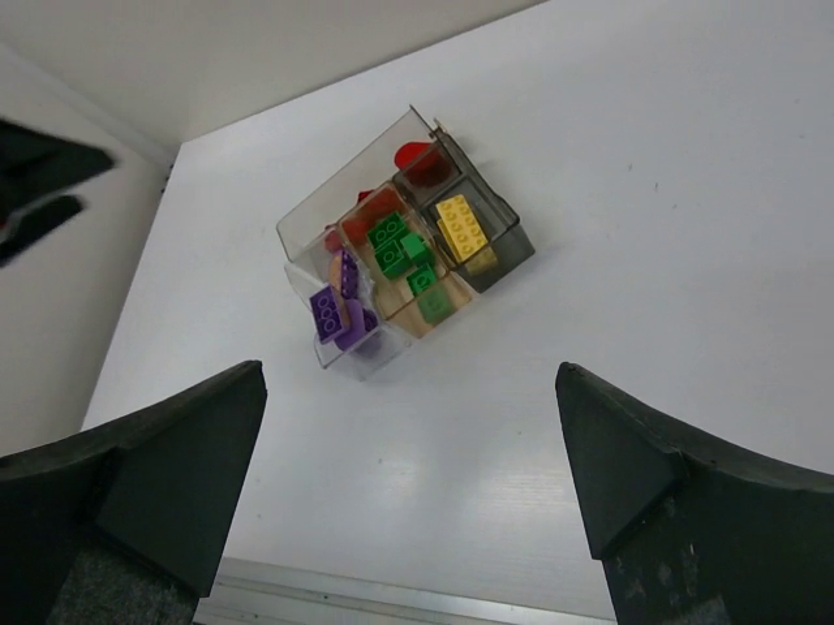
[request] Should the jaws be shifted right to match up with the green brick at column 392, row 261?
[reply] no
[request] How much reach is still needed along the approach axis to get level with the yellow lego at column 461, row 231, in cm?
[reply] 32.2 cm
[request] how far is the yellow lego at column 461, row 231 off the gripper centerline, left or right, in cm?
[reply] 3.8 cm to the right
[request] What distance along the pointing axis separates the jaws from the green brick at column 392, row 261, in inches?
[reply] 13.1 in
